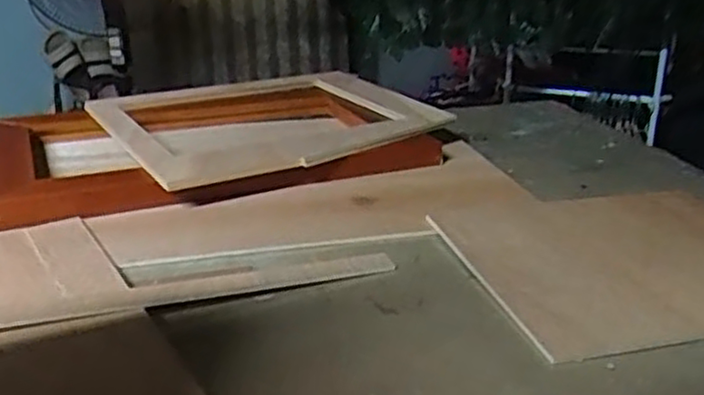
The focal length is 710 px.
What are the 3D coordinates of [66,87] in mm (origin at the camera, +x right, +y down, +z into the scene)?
(-957, -370, 2395)

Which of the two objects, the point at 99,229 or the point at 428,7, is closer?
the point at 99,229

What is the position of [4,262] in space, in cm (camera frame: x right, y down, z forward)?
(-30.5, 5.7, 62.7)

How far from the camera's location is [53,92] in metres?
2.44

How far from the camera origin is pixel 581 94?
187.6cm

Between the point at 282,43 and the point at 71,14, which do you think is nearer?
the point at 71,14

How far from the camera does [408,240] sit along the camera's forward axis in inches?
27.52

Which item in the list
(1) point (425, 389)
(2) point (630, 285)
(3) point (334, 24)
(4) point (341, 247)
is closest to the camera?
(1) point (425, 389)

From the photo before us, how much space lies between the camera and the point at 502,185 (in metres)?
0.84

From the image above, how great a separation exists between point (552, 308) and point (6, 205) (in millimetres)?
514

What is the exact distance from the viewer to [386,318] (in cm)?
57.3

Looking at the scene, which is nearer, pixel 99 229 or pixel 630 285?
pixel 630 285

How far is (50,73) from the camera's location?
7.865ft

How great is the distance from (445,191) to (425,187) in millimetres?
29

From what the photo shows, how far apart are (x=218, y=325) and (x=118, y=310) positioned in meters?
0.08

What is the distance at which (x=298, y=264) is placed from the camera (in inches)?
25.24

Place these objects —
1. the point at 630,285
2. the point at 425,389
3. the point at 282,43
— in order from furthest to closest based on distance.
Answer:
the point at 282,43, the point at 630,285, the point at 425,389

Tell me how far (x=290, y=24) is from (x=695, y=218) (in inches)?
76.22

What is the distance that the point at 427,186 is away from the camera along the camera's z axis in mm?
833

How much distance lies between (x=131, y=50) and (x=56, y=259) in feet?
5.84

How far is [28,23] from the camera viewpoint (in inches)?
92.94

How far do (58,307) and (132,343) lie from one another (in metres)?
0.08

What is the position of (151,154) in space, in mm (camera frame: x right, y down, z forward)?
(-220, -47, 781)
